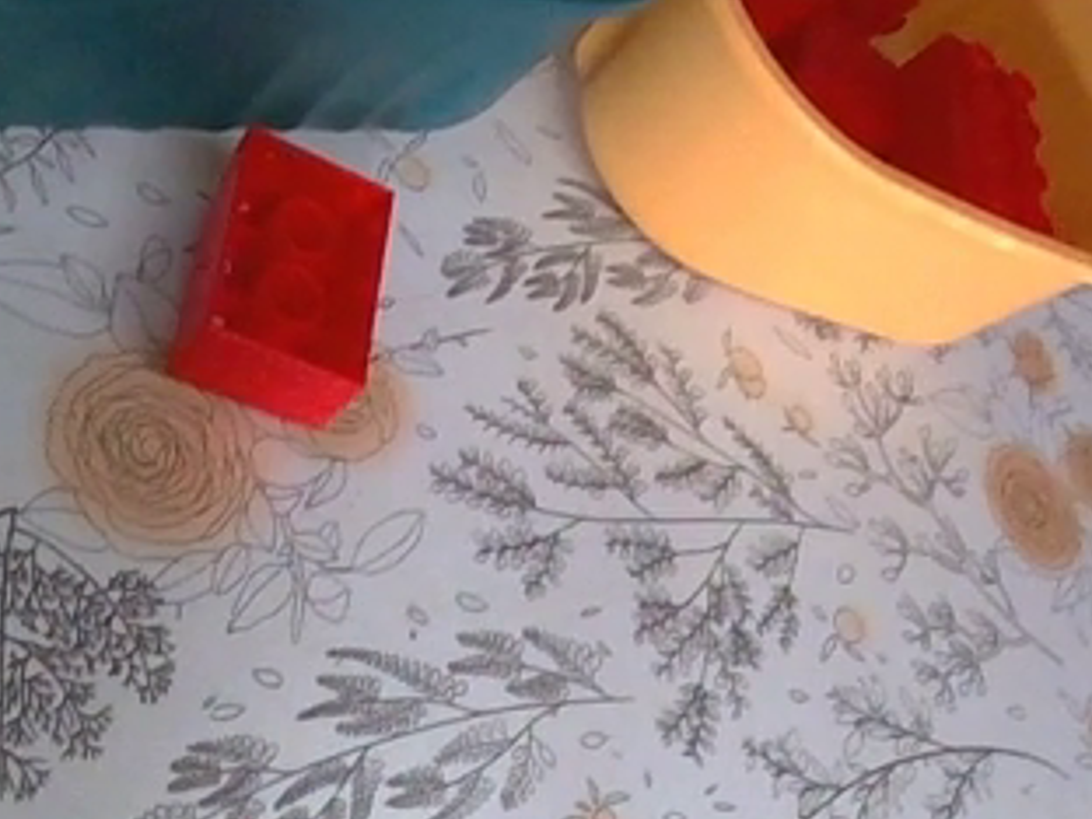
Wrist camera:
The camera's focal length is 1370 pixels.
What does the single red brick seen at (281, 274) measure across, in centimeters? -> 3.5 centimeters
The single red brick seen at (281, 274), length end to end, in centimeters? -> 5.2 centimeters
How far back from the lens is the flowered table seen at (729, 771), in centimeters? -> 28.9 centimeters
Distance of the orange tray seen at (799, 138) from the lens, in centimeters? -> 28.8 centimeters
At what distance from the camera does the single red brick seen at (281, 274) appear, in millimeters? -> 251 millimeters
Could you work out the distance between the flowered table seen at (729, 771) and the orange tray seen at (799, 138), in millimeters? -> 135 millimeters
